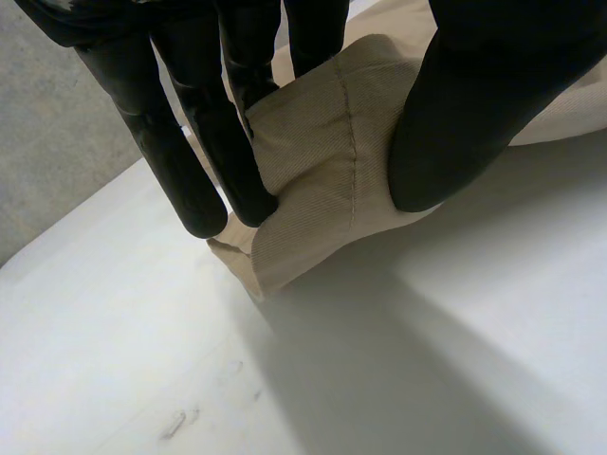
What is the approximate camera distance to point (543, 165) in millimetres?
213

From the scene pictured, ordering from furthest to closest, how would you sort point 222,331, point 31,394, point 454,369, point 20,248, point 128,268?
point 20,248, point 128,268, point 31,394, point 222,331, point 454,369

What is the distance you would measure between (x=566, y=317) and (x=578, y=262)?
1.14 inches

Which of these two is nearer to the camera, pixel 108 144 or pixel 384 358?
pixel 384 358

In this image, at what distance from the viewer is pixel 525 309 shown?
0.162 m

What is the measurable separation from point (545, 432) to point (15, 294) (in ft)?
1.945

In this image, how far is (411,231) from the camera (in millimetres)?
225

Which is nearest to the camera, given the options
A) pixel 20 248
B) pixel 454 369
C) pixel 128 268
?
pixel 454 369

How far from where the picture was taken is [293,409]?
0.181m

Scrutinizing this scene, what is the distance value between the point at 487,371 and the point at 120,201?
1.762ft

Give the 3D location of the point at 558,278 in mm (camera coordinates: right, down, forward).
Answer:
(113, 21, 164)

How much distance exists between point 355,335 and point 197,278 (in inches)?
6.21

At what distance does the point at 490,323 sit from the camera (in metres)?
0.164

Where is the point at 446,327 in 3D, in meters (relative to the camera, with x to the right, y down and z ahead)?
(0.066, 0.045, 0.173)

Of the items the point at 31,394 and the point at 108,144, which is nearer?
the point at 31,394

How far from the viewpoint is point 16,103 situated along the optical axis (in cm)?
56.5

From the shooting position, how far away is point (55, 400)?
0.911 feet

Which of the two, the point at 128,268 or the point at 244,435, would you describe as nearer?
the point at 244,435

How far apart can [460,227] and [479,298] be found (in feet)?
0.162

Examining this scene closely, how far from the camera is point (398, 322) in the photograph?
0.186 m

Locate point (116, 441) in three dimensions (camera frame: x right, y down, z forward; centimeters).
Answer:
(-11.2, 12.6, 22.0)

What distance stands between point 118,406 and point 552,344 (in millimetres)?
249

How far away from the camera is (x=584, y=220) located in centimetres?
17.7
